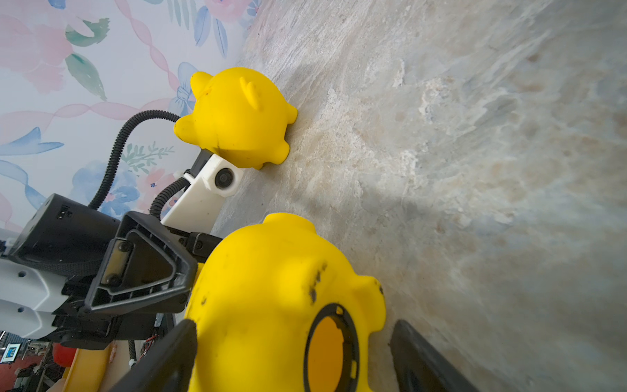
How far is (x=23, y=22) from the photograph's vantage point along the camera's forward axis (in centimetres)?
39.8

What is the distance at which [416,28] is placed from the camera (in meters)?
0.20

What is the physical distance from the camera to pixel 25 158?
44.2 centimetres

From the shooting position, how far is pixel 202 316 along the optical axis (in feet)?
0.30

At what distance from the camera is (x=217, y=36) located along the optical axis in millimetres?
608

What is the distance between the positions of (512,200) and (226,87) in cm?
23.1

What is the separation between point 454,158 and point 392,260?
70 millimetres

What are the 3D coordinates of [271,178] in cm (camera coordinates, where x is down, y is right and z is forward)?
(-2.0, -5.3, 28.8)

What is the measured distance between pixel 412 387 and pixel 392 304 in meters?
0.06

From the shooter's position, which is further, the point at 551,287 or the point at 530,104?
the point at 530,104

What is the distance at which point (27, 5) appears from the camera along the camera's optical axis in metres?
0.40

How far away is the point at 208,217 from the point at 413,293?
188mm

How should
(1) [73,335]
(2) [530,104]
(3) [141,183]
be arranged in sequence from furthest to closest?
(3) [141,183]
(1) [73,335]
(2) [530,104]

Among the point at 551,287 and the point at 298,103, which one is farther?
the point at 298,103

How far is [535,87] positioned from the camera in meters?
0.13

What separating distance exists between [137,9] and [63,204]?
531mm

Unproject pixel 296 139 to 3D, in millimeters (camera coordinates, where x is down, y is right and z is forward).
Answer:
(-62, -21, 276)

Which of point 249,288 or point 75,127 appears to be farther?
point 75,127

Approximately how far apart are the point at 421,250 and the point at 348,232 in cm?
5.5

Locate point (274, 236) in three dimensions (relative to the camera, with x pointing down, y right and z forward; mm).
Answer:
(18, -20, 112)

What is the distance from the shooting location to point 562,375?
0.10 meters

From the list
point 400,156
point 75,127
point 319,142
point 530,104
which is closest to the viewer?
point 530,104

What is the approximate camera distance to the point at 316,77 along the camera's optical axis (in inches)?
11.35
